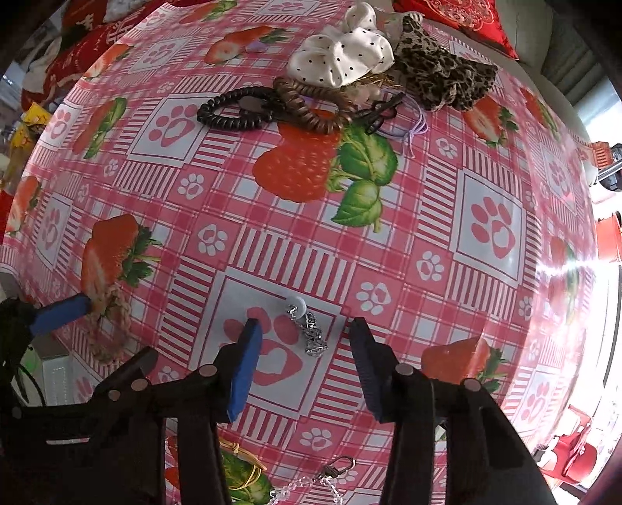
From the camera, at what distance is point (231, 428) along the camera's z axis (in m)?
0.12

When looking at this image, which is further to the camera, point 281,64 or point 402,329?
point 281,64

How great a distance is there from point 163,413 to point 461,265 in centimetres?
17.2

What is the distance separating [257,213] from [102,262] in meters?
0.13

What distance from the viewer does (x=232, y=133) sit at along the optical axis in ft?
0.47

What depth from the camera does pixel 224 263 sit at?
13.1cm

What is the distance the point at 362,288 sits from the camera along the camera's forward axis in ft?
0.42

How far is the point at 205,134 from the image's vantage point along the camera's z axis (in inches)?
5.62

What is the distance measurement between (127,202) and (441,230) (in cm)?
22.0

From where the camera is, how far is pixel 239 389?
0.250ft

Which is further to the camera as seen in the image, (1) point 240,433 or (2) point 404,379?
(1) point 240,433

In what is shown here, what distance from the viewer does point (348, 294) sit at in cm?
12.9

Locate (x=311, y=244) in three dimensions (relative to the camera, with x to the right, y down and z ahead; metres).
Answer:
(0.004, -0.011, 0.132)

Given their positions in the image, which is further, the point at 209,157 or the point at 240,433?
the point at 209,157

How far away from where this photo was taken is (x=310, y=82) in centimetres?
13.2

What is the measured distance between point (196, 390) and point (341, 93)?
0.595 feet

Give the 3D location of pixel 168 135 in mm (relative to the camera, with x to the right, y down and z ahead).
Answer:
(-106, -101, 144)

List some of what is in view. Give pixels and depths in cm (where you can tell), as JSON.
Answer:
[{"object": "bracelet", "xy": [113, 311]}, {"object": "yellow cord", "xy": [241, 455]}, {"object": "pale bead", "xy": [299, 305], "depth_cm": 12.8}]
